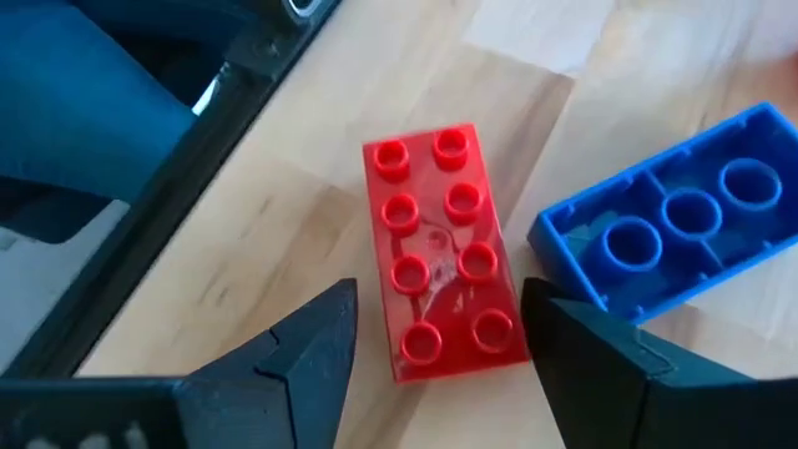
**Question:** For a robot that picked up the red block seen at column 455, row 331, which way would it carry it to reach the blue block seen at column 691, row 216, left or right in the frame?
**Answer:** right

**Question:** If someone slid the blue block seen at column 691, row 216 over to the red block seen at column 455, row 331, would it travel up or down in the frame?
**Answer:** down

